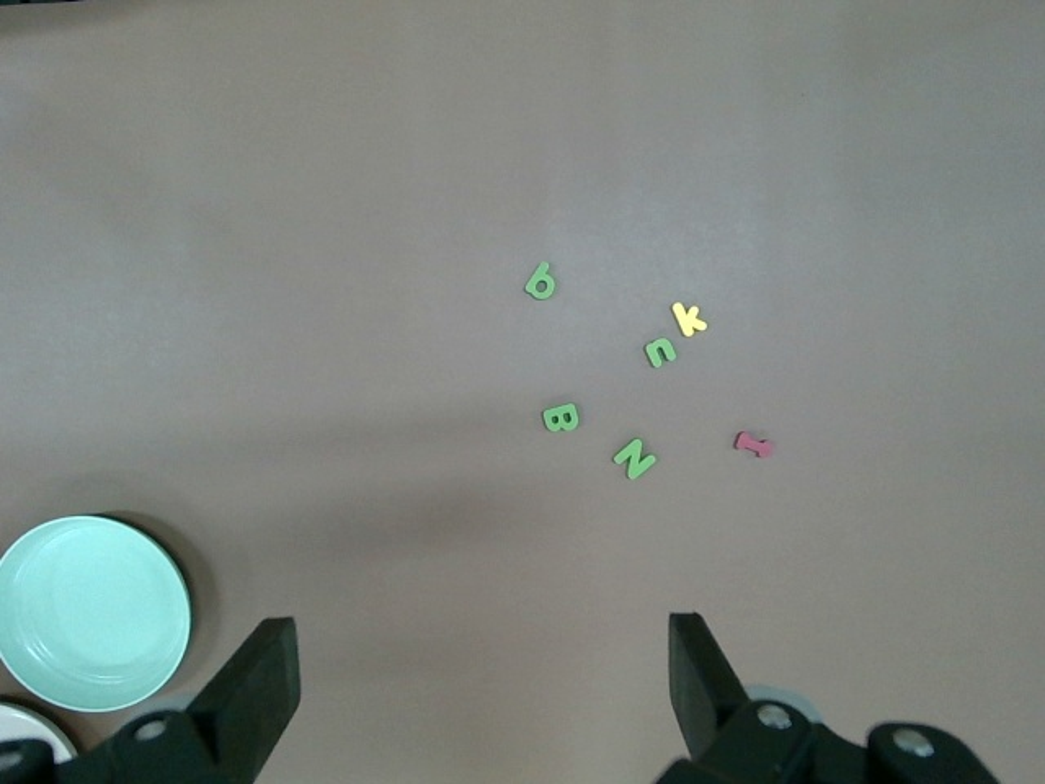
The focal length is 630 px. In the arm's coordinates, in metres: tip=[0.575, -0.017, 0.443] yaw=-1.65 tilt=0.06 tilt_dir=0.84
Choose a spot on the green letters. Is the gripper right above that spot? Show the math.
Green letters: pixel (560, 420)
Going straight down, the gripper lands at: (532, 418)
Gap right in the image ≈ 0.027 m
Gap up in the image ≈ -0.002 m
Image right, in the arm's axes = (cos(yaw), sin(yaw)) = (cos(-1.65), sin(-1.65)) = (-0.079, -0.997)
Image up, in the arm's axes = (-sin(yaw), cos(yaw)) = (0.997, -0.079)
Move = gap right × image right + gap up × image up = 0.027 × (-0.079, -0.997) + (-0.002) × (0.997, -0.079) = (-0.004, -0.027) m
New position = tip + move = (0.575, -0.017) + (-0.004, -0.027) = (0.571, -0.044) m
Distance to move = √((-0.004)² + (-0.027)²) = 0.027 m
Lined up (within 0.02 m)? 0.027 ≥ 0.02, so no
